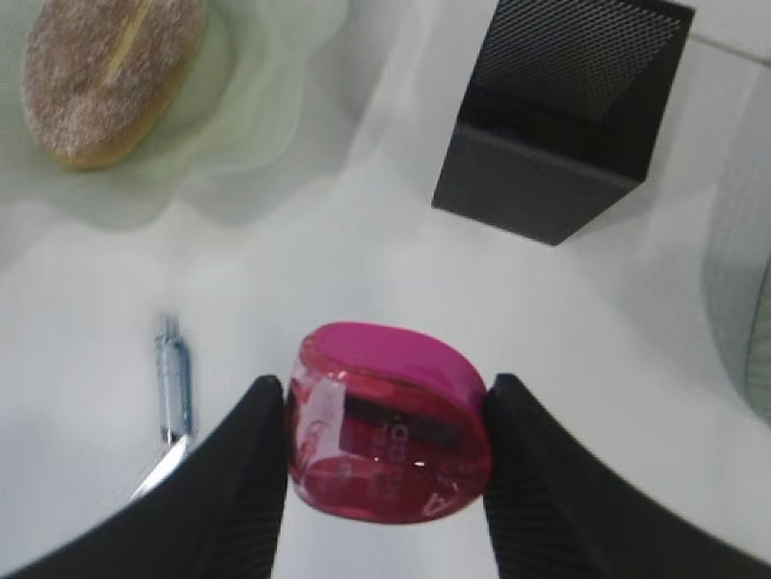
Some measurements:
1. Work out how far the pink oval plastic pencil sharpener near (388,423) is from the camera's viewpoint.
1: 105 millimeters
2: 73 millimeters
3: 221 millimeters
4: 153 millimeters
1
2. How wide does the hand have to open to take the pink oval plastic pencil sharpener near (388,423)?
1: 57 millimeters
2: 35 millimeters
2
